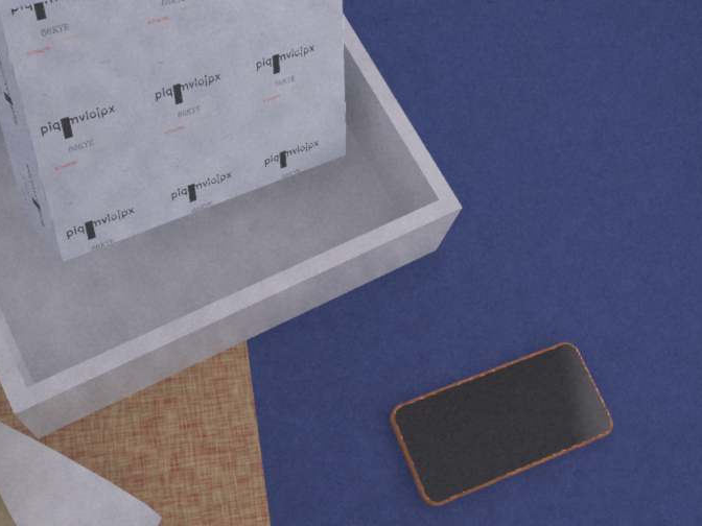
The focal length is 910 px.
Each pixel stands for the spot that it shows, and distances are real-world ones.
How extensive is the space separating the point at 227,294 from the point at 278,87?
0.147m

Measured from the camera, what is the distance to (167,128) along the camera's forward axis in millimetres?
544

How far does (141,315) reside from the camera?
0.611 metres

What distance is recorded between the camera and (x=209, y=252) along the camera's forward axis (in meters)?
0.634

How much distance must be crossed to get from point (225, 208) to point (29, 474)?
34.1 centimetres

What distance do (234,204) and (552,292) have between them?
24.1 cm

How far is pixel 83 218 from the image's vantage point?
1.767 ft

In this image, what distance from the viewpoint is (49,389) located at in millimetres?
514

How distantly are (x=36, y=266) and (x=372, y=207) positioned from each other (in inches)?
9.36

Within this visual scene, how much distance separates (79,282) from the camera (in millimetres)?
613

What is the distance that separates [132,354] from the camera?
528 millimetres

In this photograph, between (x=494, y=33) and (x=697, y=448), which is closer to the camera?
(x=697, y=448)

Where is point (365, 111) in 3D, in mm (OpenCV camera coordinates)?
(10, -108, 644)

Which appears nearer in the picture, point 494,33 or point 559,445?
point 559,445

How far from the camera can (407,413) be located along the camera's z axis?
0.608 metres

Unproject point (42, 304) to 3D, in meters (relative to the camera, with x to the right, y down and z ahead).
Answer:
(-0.205, 0.027, 0.604)
